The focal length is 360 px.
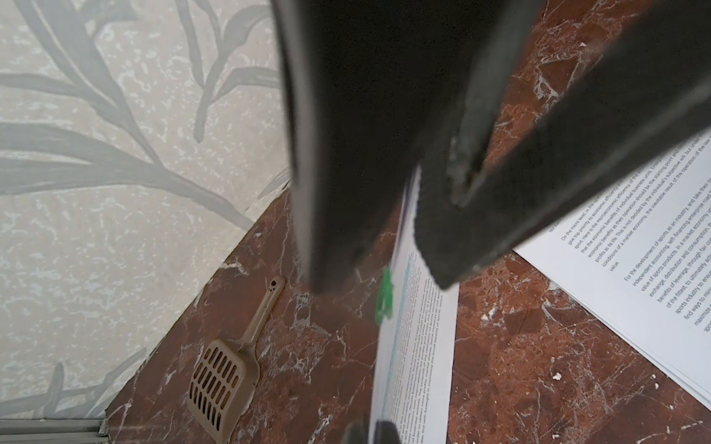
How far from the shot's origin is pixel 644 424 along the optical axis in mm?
242

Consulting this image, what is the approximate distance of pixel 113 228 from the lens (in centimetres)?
46.4

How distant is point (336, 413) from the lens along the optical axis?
365mm

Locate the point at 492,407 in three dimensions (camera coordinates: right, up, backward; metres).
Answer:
(0.119, -0.151, -0.295)

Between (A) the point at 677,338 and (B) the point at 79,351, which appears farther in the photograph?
(B) the point at 79,351

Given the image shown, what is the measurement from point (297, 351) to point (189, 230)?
23.8cm

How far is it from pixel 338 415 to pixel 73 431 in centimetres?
45.8

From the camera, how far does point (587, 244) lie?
1.007ft

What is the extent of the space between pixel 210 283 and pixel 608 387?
0.505m

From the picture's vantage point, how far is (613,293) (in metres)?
0.283

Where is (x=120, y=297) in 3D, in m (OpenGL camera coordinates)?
(-0.327, -0.100, -0.511)

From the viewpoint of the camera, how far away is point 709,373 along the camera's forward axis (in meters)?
0.234

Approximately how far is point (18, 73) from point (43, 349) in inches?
12.88

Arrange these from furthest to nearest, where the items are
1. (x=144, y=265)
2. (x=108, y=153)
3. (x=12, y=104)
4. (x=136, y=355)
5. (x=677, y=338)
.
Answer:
(x=136, y=355)
(x=144, y=265)
(x=108, y=153)
(x=12, y=104)
(x=677, y=338)

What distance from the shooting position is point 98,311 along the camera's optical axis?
1.643 feet

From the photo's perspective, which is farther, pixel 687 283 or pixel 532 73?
pixel 532 73

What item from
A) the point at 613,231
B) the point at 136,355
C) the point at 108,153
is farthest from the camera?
the point at 136,355

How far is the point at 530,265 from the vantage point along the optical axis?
12.82 inches

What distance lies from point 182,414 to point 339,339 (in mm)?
251

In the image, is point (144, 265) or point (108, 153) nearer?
point (108, 153)

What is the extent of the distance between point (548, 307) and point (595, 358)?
0.050 m

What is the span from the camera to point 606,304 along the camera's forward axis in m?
0.281

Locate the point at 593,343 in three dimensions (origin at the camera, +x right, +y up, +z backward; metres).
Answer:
(0.195, -0.093, -0.277)
